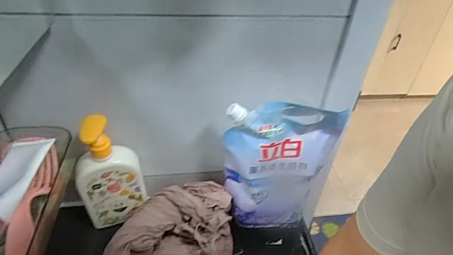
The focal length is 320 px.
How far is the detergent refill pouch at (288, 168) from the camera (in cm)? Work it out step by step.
Edge pixels: (281, 101), (281, 226)
Physical size ≈ 21.4 cm
Size in the image = 226 - 101 = 125 px
Depth = focal length * physical size / size in the image = 320 * 21.4 / 125 = 54.8 cm
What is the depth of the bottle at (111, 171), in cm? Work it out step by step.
Edge pixels: (92, 114), (119, 223)
Physical size ≈ 18.7 cm
Size in the image = sqrt((119 - 92)^2 + (223 - 114)^2) = 112 px
Depth = focal length * physical size / size in the image = 320 * 18.7 / 112 = 53.4 cm
